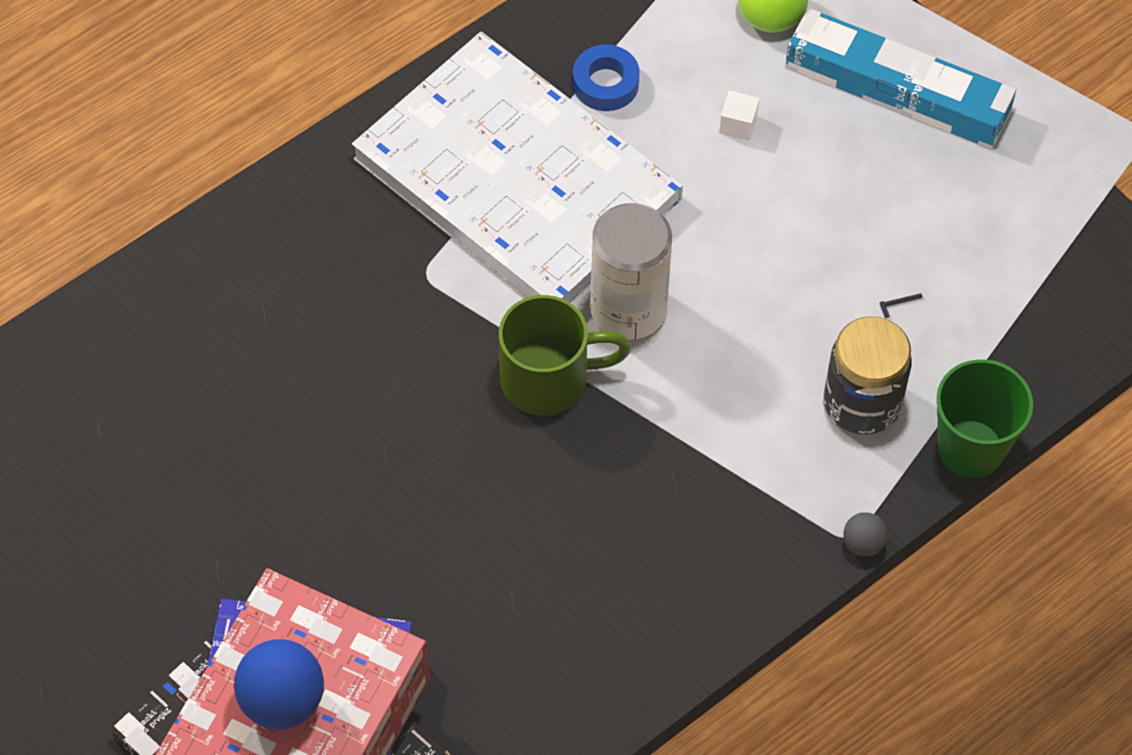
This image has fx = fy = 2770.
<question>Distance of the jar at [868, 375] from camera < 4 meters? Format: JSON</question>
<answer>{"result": true}</answer>
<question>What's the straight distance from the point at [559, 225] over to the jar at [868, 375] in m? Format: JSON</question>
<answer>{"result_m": 0.32}</answer>
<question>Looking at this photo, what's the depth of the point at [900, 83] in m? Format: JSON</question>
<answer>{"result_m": 2.45}</answer>
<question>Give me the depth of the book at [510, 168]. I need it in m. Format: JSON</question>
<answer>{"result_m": 2.42}</answer>
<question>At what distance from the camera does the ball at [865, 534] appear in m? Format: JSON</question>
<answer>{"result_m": 2.24}</answer>
